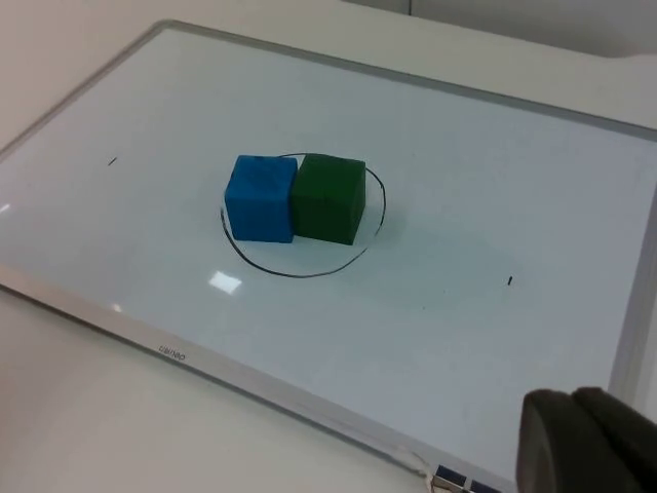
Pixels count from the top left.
Operator: The surface at <564, 385> — depth?
1: 87.9 cm
2: 19.3 cm
3: 41.2 cm
4: 9.0 cm
Robot: 3
Operator: Work out how far the surface at <138, 305> is from the camera's viewpoint.
1: 47.5 cm
2: 13.4 cm
3: 25.2 cm
4: 7.1 cm
Robot: 1
Operator: Tell me if the surface at <623, 103> is farther away than the surface at <308, 409>.
1: No
2: Yes
Robot: 2
Operator: The surface at <455, 151> is how far from the camera?
1: 37.2 cm
2: 56.8 cm
Robot: 2
Operator: Looking at this photo, what's the depth of the surface at <467, 233>?
1: 12.6 cm
2: 100.3 cm
3: 25.1 cm
4: 50.2 cm
Robot: 4
Operator: The surface at <92, 397> is how far from the camera?
1: 20.1 cm
2: 42.7 cm
Robot: 2
Operator: If I drew a straight line from the surface at <455, 151> to the surface at <467, 233>, how long would it be?
1: 10.2 cm
2: 4.7 cm
Robot: 1
Operator: distance from the surface at <308, 409> to the surface at <623, 103>?
1: 23.1 cm
2: 43.6 cm
Robot: 2
